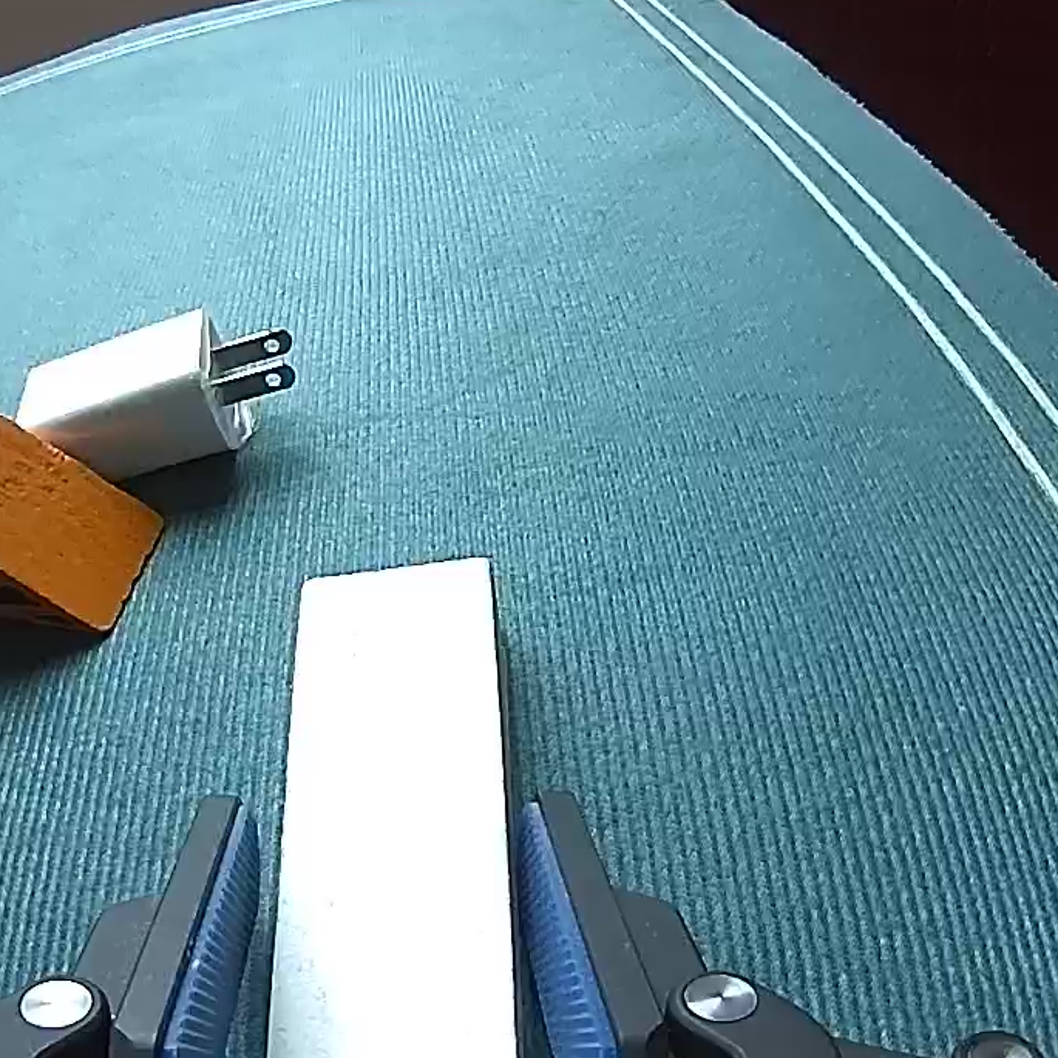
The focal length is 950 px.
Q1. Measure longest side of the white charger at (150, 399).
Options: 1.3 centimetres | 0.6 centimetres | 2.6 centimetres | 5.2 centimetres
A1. 5.2 centimetres

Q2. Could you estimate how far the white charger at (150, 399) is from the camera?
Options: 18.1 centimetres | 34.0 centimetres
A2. 18.1 centimetres

